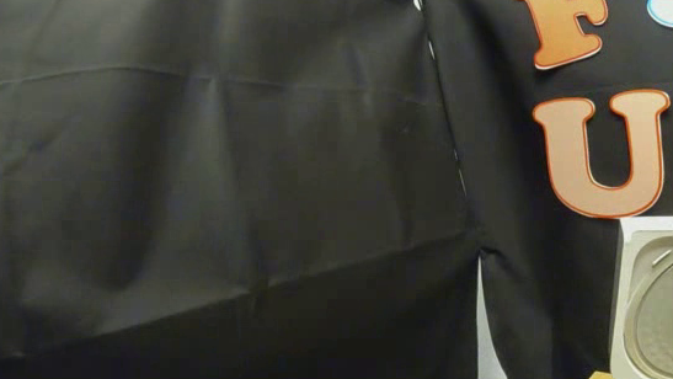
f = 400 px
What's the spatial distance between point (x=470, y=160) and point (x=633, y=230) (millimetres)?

It comes to 778 mm.

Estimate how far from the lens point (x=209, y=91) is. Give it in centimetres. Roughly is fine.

62 cm or so.

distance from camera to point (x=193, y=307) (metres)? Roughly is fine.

0.51 m or so.

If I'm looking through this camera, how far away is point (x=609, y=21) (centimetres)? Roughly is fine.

69 cm or so.

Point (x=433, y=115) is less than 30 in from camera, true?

No

